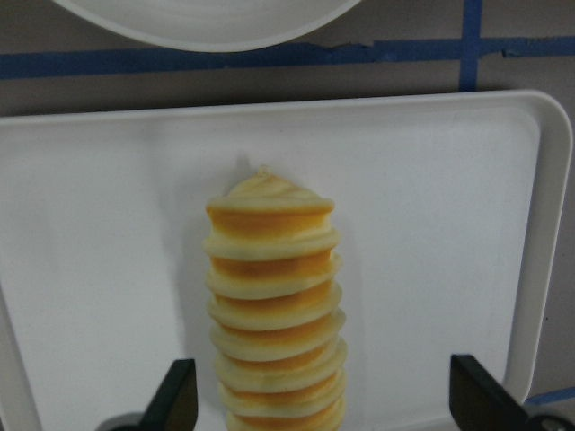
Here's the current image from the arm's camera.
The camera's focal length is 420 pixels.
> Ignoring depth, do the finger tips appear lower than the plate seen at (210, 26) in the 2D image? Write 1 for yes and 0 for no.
1
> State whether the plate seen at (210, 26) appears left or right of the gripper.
left
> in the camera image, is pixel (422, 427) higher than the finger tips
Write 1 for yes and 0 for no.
0
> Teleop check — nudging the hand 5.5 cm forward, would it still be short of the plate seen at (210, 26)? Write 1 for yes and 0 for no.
0
